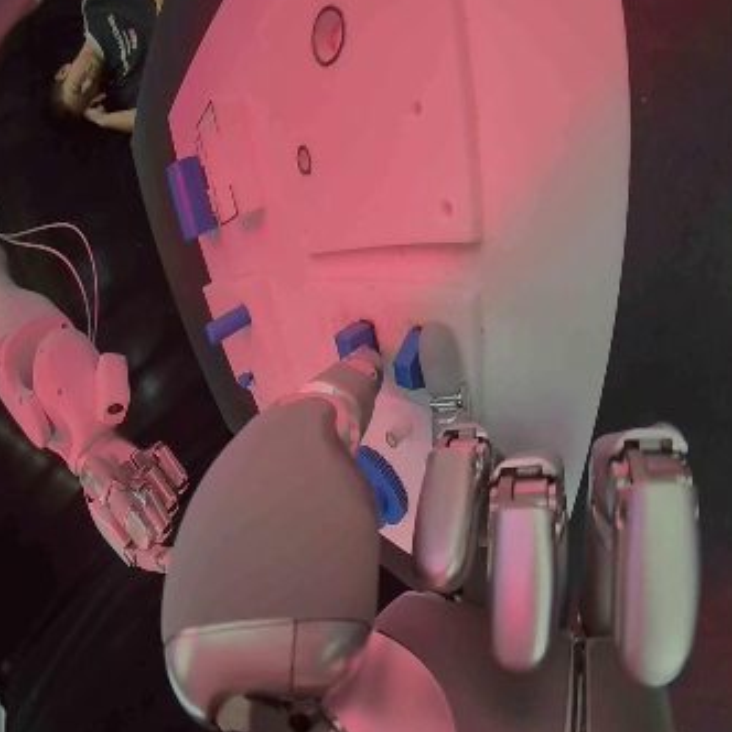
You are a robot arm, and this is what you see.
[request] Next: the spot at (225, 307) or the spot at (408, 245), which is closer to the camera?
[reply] For the spot at (225, 307) versus the spot at (408, 245), closer to the camera is the spot at (408, 245).
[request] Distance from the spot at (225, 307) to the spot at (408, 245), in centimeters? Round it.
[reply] The spot at (408, 245) and the spot at (225, 307) are 23 centimeters apart.
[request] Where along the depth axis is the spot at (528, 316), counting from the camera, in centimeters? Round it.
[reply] The distance between the lens and the spot at (528, 316) is 10 centimeters.
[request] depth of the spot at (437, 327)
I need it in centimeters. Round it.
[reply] The estimated depth of the spot at (437, 327) from the camera is 13 centimeters.
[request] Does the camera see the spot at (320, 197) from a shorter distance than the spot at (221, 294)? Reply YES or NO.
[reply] YES
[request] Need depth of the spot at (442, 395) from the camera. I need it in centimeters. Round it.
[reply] The camera is separated from the spot at (442, 395) by 13 centimeters.
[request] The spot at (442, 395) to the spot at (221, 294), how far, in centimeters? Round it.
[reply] The estimated distance from the spot at (221, 294) to the spot at (442, 395) is 26 centimeters.
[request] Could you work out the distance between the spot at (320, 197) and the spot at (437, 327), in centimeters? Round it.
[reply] Measured point to point, the spot at (320, 197) and the spot at (437, 327) are 8 centimeters apart.
